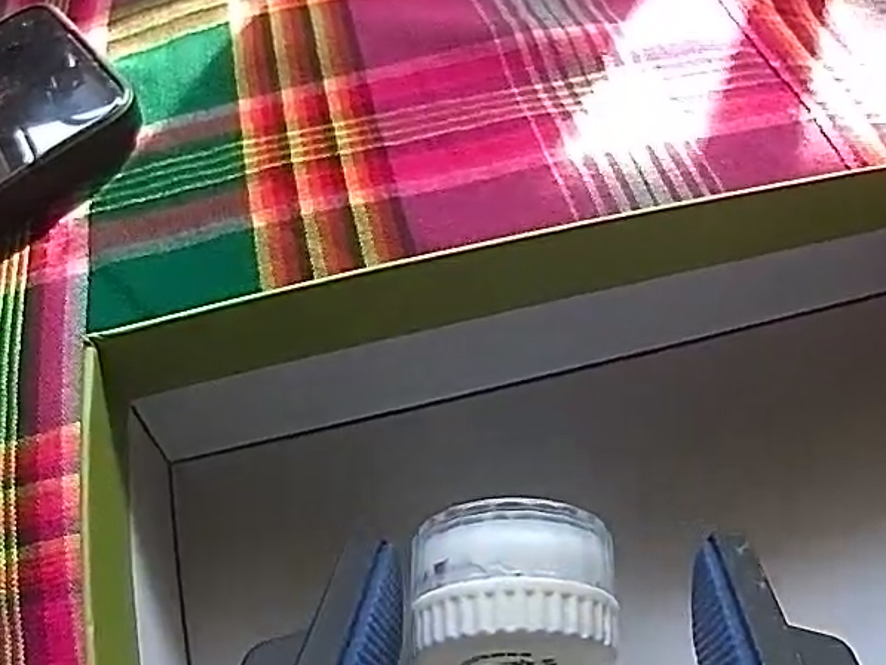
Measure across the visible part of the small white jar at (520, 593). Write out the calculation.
True size: about 2.6 cm
Endpoints: (405, 593), (613, 593)
Size in pixels = 613 - 405 = 208 px
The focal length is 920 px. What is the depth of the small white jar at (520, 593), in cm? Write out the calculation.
Distance from the camera = focal length * true size / size in pixels = 920 * 2.6 / 208 = 11.5 cm
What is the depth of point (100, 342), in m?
0.118
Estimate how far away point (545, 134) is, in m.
0.193
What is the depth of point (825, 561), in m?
0.136
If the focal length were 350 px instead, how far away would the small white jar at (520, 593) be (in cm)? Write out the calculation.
Distance from the camera = focal length * true size / size in pixels = 350 * 2.6 / 208 = 4.4 cm
